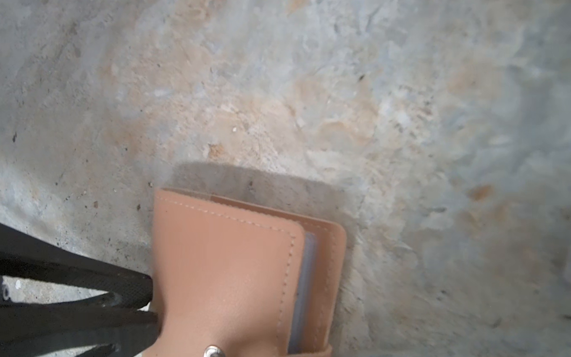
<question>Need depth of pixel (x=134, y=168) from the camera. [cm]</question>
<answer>14.4 centimeters.</answer>
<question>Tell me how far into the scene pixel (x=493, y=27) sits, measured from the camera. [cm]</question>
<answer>9.2 centimeters.</answer>
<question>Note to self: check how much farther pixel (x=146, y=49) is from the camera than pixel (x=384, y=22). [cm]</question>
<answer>3.9 centimeters.</answer>
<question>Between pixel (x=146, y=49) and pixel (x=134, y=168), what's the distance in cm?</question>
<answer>5.6 centimeters.</answer>
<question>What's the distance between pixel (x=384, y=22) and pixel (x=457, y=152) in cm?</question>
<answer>4.5 centimeters.</answer>
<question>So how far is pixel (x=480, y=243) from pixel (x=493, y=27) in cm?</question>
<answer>5.7 centimeters.</answer>
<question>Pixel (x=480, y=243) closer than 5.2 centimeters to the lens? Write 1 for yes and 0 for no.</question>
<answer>0</answer>
